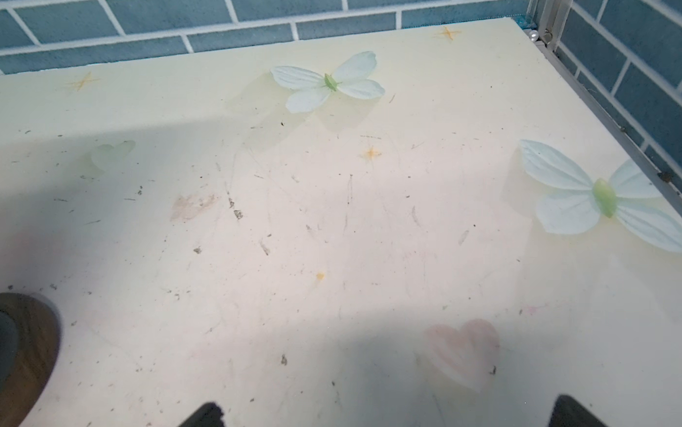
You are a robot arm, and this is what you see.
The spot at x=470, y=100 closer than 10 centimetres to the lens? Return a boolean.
false
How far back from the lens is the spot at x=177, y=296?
19.6 centimetres
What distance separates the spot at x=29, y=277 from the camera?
22.1 centimetres
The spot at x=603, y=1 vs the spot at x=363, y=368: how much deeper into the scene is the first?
15.8 centimetres
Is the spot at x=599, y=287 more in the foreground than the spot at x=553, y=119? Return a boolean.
true
